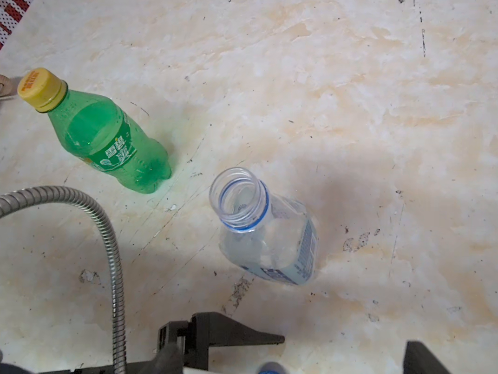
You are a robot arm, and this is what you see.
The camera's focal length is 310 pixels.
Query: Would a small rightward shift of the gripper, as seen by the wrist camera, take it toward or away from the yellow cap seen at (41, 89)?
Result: Away from.
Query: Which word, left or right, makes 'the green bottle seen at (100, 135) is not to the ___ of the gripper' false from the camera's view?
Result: Left.
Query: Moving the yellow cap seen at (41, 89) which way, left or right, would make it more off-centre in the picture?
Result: Left.
